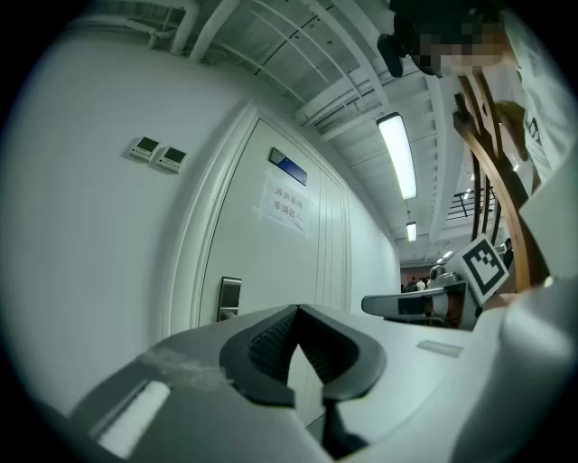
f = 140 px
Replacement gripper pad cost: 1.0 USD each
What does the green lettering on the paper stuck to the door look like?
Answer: The lettering is red, not green.
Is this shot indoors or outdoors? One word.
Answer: Indoors
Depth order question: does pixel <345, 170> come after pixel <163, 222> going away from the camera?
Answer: Yes
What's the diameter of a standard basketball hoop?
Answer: 18 inches (about 46 cm)
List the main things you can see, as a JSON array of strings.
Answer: ["door", "paper sign", "door plaque", "door lock", "wall thermostat-like panels", "ceiling lights", "ceiling pipes", "wooden chair-like frame", "black and white marker", "gripper", "person"]
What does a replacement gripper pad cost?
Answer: 1.0 USD each
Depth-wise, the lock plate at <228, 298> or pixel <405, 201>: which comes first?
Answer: The lock plate at <228, 298>
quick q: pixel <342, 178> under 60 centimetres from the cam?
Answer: No
